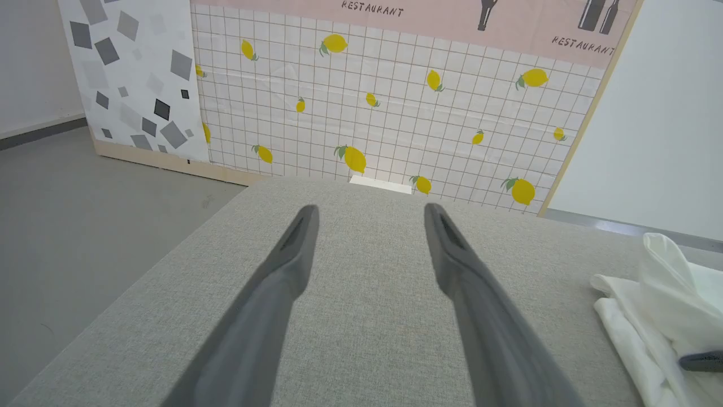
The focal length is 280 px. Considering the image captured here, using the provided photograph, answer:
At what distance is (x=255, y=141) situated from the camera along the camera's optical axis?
104.2cm

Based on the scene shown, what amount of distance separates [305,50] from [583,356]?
3.079ft

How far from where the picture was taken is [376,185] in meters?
0.988

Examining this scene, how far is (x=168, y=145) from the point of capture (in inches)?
44.00

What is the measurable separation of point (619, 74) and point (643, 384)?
3.603 ft

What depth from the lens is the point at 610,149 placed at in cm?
101.2

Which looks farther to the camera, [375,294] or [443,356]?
[375,294]

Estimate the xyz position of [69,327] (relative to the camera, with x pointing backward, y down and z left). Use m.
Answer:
(-0.559, 0.290, 0.624)

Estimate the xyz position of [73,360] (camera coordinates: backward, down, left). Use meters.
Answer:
(-0.193, 0.126, 0.214)

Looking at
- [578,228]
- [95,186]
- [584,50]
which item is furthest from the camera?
[95,186]

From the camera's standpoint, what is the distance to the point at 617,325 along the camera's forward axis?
257 millimetres

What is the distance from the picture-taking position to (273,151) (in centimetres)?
104.9

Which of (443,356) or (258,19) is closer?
(443,356)

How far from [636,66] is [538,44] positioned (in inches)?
17.75

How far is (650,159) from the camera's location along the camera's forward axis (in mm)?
1004

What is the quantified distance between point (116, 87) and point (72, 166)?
43.0 centimetres

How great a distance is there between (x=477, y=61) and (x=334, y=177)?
596 mm

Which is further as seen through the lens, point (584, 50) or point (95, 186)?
point (95, 186)

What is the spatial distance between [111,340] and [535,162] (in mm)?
1058

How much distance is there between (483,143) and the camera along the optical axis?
90.4cm

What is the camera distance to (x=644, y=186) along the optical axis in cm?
105.3

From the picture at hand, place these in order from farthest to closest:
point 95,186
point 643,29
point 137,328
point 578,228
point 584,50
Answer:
1. point 95,186
2. point 643,29
3. point 584,50
4. point 578,228
5. point 137,328

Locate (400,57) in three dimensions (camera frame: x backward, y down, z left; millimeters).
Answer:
(-832, -407, -122)
